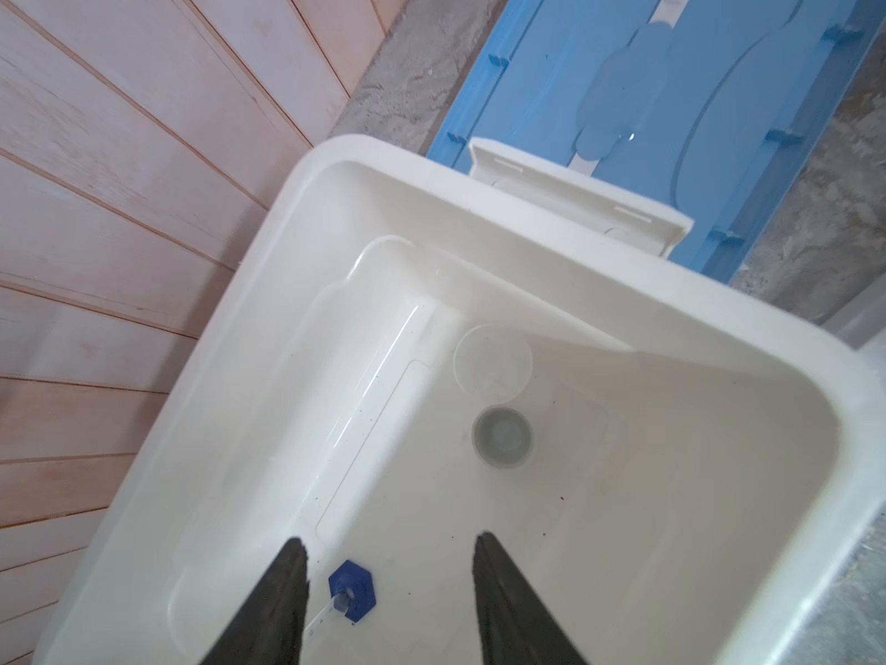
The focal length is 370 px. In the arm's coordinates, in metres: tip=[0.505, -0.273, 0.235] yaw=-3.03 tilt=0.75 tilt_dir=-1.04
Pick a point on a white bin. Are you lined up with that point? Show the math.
White bin: at (711, 562)
Spot straight below the gripper: (481, 467)
Error right in the image ≈ 0.094 m
Error up in the image ≈ -0.014 m
Image right, in the arm's axes = (cos(yaw), sin(yaw)) = (cos(-3.03), sin(-3.03)) = (-0.994, -0.111)
Image up, in the arm's axes = (-sin(yaw), cos(yaw)) = (0.111, -0.994)
Move = error right × image right + error up × image up = 0.094 × (-0.994, -0.111) + (-0.014) × (0.111, -0.994) = (-0.095, 0.003) m
Target = tip + move = (0.505, -0.273) + (-0.095, 0.003) = (0.410, -0.270) m
Distance to move = √((-0.095)² + 0.003²) = 0.095 m
Lined up (within 0.02 m)? 0.095 ≥ 0.02, so no
